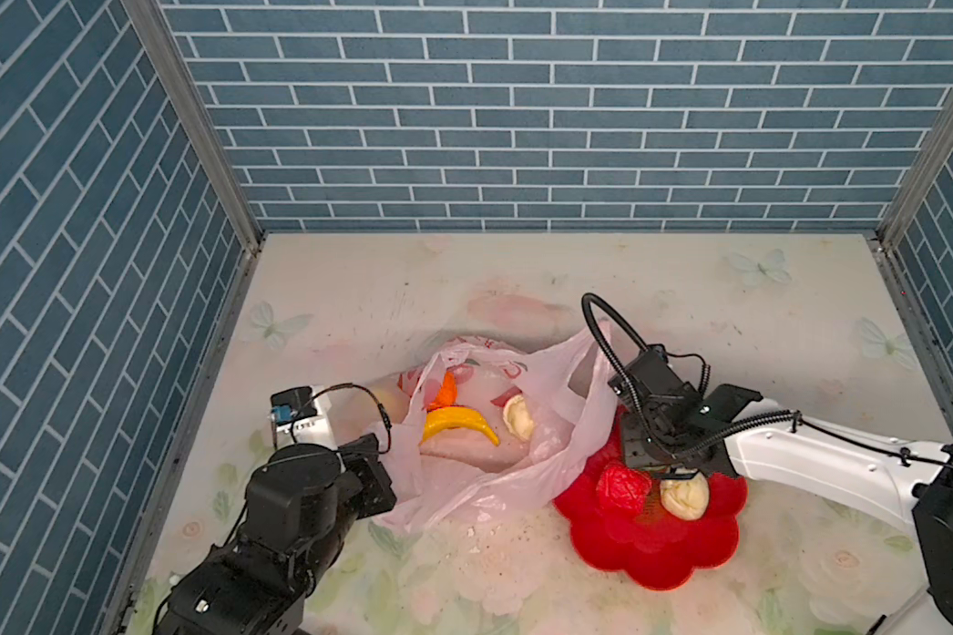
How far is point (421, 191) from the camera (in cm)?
120.5
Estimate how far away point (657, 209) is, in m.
1.23
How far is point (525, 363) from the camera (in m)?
0.91
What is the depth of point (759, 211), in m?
1.25
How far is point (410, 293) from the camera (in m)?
1.15
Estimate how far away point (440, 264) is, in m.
1.20
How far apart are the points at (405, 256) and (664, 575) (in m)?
0.69
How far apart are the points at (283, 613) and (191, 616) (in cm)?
6.4
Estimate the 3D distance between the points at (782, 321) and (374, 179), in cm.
74.3
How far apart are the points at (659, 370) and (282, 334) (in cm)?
66.7
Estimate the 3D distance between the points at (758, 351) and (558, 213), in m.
0.43
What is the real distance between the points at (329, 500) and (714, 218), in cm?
91.5
